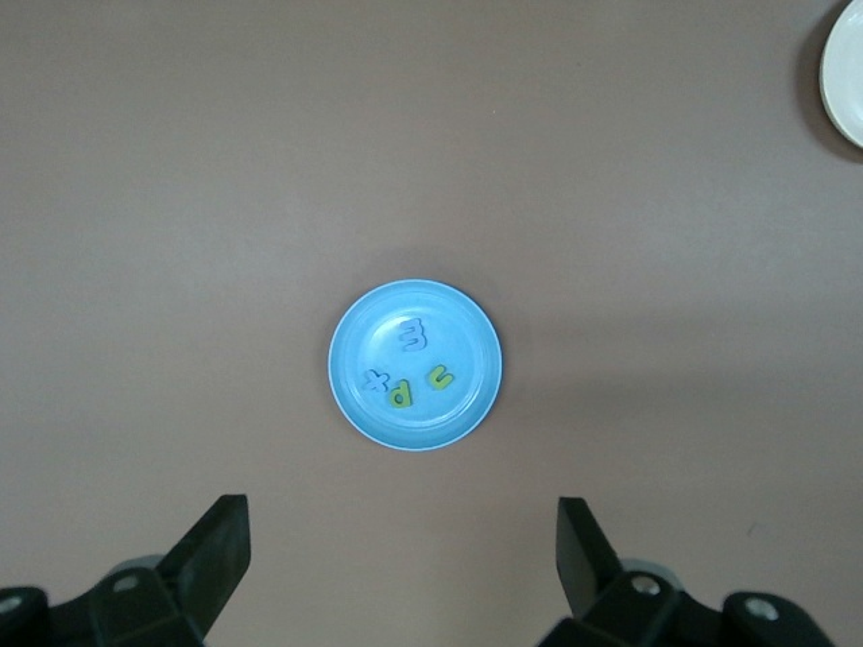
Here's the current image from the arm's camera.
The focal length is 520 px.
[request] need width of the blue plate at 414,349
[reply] 20.0 cm
